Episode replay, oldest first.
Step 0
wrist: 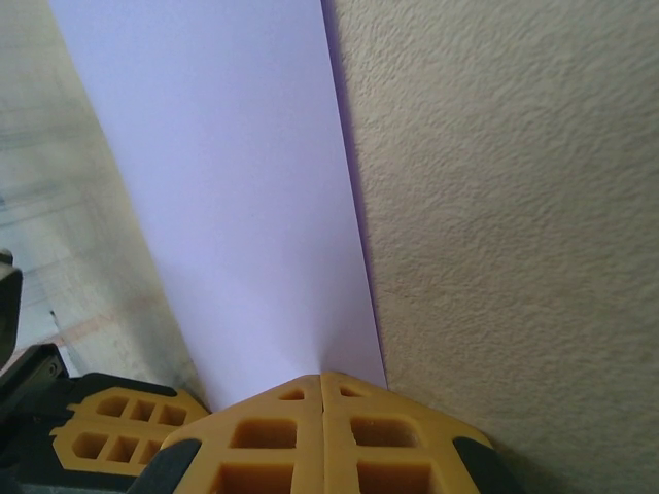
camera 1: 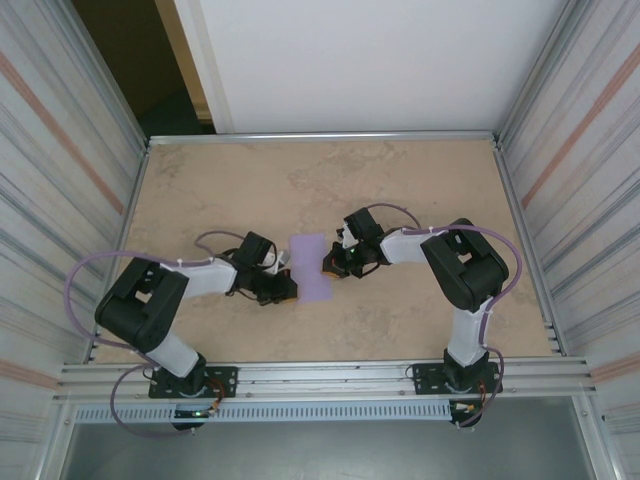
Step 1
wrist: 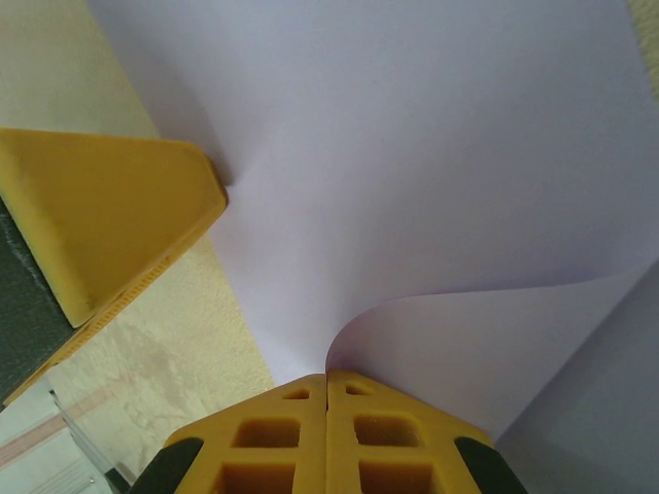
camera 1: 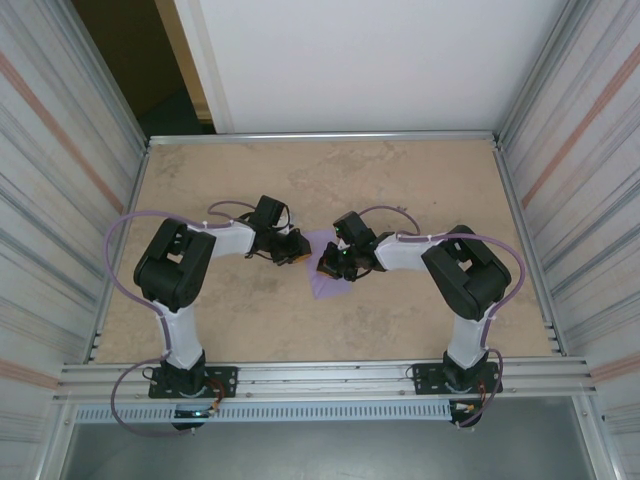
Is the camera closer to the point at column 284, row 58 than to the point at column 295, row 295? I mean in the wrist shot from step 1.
yes
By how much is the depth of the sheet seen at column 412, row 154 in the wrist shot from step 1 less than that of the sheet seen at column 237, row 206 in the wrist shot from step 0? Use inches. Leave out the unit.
1.1
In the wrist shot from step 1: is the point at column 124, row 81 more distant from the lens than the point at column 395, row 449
yes
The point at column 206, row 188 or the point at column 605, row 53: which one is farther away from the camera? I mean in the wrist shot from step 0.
point at column 206, row 188
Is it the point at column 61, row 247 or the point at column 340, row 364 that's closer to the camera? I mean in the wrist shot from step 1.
point at column 61, row 247
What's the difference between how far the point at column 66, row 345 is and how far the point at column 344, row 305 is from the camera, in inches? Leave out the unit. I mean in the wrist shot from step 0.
21.6
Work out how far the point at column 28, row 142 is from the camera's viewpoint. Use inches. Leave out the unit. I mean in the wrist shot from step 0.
9.4
